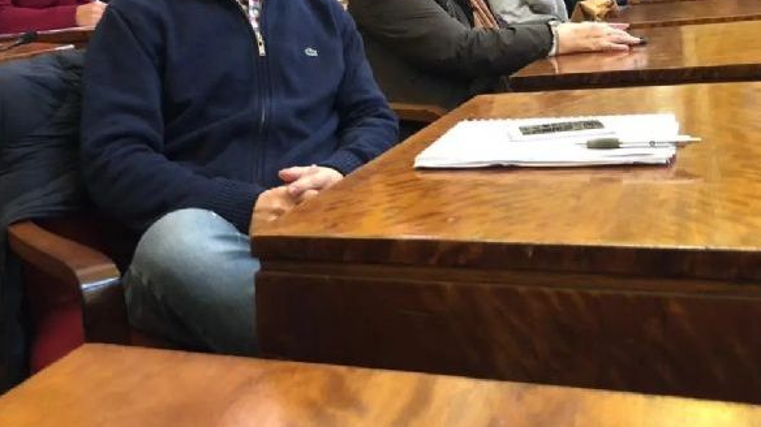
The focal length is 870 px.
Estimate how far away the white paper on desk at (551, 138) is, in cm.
111.0
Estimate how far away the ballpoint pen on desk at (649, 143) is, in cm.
108.3
